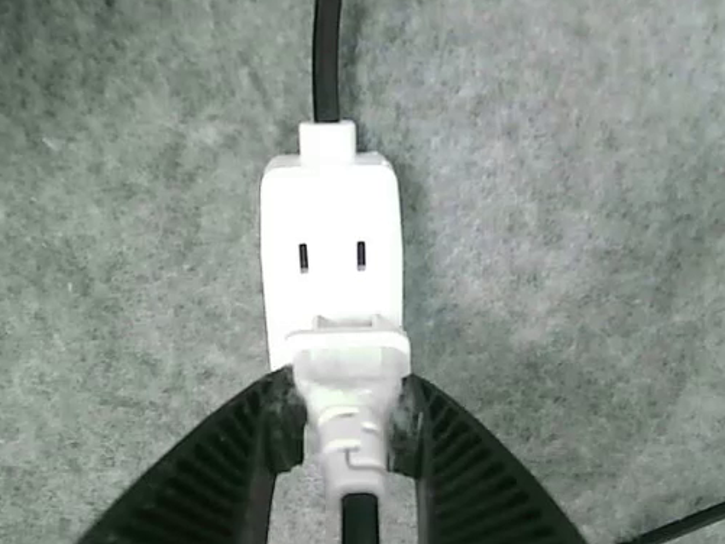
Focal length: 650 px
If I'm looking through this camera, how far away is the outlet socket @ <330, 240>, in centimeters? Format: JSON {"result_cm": 13.2}
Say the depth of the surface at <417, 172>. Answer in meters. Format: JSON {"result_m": 0.146}
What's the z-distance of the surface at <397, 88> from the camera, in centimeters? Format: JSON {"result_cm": 14.0}
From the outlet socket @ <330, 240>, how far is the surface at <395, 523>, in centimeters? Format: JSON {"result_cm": 9.3}
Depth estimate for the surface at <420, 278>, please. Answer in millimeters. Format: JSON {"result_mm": 155}
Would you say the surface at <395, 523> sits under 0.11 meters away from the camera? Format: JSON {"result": false}
